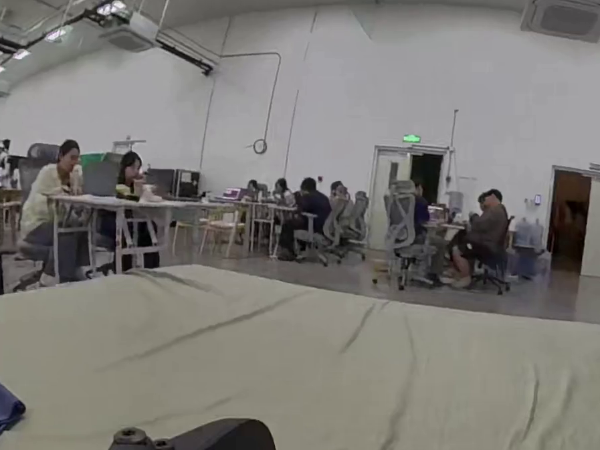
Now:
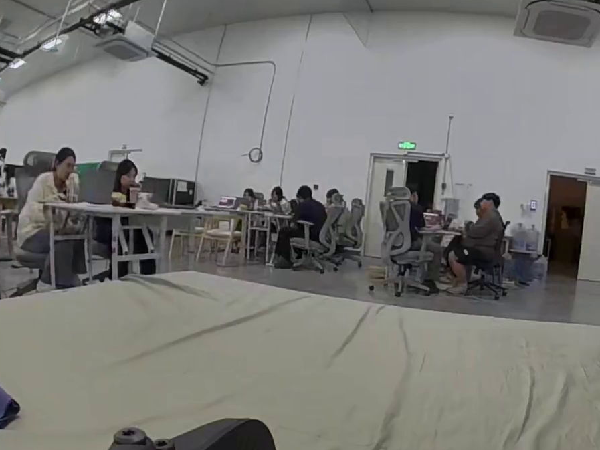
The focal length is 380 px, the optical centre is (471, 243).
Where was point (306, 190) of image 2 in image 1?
[310, 182]
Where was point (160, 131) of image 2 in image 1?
[165, 122]
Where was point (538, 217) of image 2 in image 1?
[542, 212]
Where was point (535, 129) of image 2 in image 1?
[540, 124]
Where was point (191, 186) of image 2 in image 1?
[195, 177]
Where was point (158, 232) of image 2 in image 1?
[162, 224]
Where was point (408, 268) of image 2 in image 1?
[412, 261]
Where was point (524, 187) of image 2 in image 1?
[529, 182]
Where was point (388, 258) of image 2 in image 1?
[392, 251]
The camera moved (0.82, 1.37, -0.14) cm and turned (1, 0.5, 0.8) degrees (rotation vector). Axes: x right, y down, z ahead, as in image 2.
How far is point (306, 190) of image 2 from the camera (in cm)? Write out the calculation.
Same point in image 1: (310, 182)
Lens distortion: too large to triangulate
Estimated depth ~ 500.9 cm
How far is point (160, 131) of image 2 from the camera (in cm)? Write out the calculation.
Same point in image 1: (165, 122)
Lens distortion: too large to triangulate
Estimated depth ~ 721.8 cm
